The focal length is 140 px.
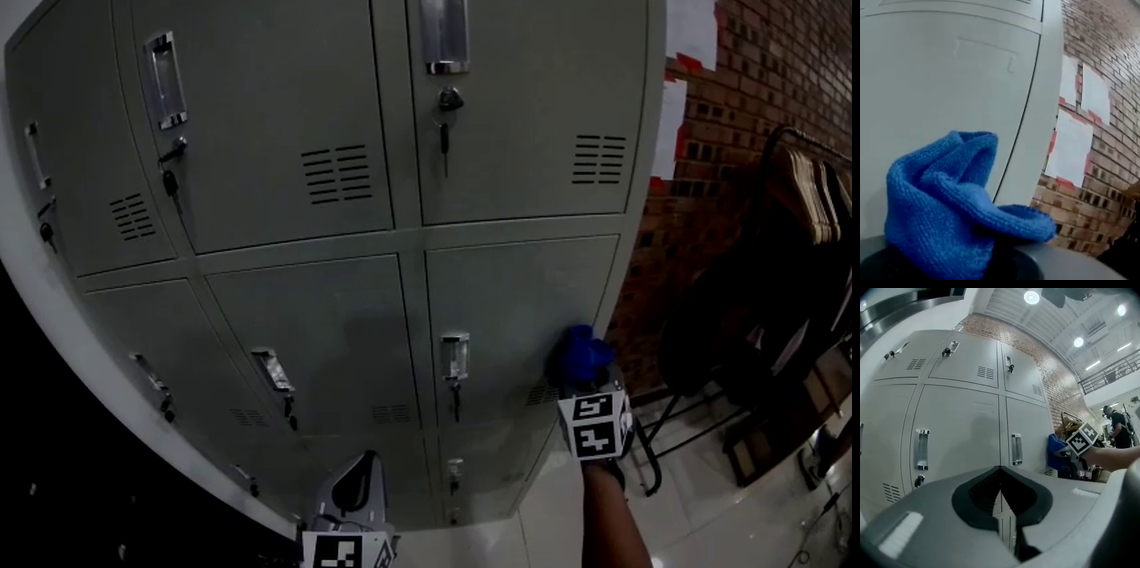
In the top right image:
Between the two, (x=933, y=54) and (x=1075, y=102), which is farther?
(x=1075, y=102)

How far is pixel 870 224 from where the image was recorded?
7.4 cm

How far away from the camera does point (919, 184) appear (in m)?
0.06

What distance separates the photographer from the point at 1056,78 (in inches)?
5.54

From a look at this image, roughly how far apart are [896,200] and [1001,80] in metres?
0.12

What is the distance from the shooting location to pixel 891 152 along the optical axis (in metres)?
0.09

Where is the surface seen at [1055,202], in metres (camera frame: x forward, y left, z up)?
(0.575, -0.251, -0.259)

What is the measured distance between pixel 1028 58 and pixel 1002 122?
0.257ft

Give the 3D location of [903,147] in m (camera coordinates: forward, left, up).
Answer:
(0.096, 0.080, -0.005)

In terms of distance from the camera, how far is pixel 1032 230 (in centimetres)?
6.5

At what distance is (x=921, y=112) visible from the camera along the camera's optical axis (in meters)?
0.10

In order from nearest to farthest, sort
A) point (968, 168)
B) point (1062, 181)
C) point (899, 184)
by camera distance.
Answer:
point (899, 184)
point (968, 168)
point (1062, 181)

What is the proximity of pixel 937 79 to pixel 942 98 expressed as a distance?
0.02 m

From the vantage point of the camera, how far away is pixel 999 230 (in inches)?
2.43

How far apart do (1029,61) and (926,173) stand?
0.468 ft

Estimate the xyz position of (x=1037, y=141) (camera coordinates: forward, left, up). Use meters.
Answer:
(0.121, -0.032, -0.001)

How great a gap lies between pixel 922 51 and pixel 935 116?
0.261ft

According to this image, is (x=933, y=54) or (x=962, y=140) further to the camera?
(x=933, y=54)

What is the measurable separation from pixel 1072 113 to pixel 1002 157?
661 millimetres

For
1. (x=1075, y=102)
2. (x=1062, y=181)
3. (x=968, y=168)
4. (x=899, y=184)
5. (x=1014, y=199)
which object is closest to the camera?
(x=899, y=184)

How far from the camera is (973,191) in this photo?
71mm

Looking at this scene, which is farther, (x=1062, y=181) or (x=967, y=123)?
(x=1062, y=181)

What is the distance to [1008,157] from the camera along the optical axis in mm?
114
